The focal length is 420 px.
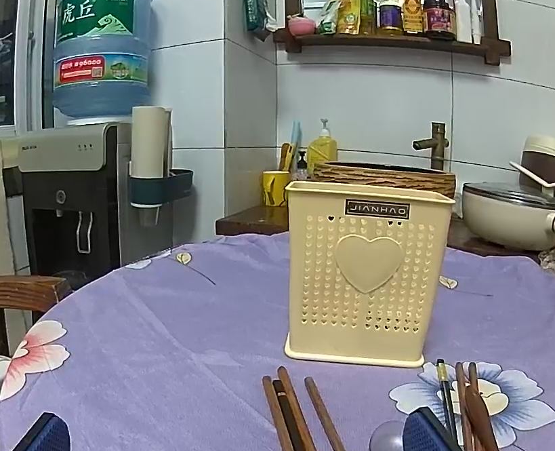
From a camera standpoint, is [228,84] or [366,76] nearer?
[228,84]

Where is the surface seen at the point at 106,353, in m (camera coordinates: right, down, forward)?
(-0.162, 0.118, 0.355)

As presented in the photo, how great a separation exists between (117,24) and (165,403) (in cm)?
93.1

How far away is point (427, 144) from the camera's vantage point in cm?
116.6

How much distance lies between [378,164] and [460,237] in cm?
36.4

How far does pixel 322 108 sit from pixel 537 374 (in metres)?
1.178

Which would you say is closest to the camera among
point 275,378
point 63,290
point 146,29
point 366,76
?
point 275,378

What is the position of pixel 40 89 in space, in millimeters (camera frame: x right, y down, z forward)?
(-675, -431, 1042)

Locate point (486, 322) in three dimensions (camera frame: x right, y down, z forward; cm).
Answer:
(25.9, 10.8, 45.3)

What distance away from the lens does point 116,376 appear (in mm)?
319

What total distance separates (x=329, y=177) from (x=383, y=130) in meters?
0.430

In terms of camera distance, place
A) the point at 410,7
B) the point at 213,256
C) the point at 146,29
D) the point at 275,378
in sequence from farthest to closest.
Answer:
the point at 410,7, the point at 146,29, the point at 213,256, the point at 275,378

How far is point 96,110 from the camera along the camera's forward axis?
3.121ft

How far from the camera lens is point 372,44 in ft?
4.128

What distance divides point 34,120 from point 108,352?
981 millimetres

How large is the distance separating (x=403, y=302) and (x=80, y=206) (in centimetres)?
81.3

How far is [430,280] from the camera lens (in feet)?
1.116

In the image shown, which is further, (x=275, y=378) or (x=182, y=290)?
(x=182, y=290)

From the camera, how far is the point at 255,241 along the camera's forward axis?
0.716m

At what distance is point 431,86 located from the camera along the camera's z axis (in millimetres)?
1248

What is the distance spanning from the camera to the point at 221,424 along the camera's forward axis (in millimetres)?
267

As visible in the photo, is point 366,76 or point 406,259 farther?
point 366,76

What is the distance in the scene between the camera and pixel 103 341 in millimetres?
381
